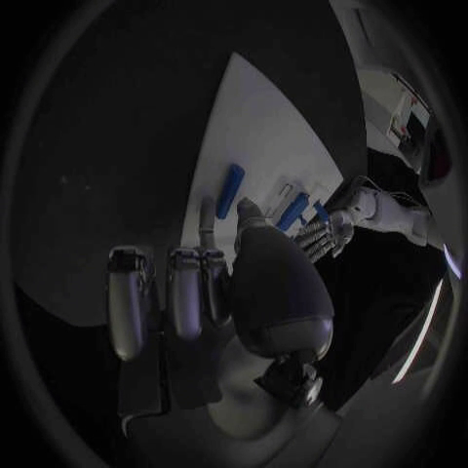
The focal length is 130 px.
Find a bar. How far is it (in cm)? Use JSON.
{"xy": [230, 190], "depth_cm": 12.7}
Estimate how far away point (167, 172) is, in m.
0.108
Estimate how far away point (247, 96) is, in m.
0.084
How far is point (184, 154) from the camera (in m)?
0.104
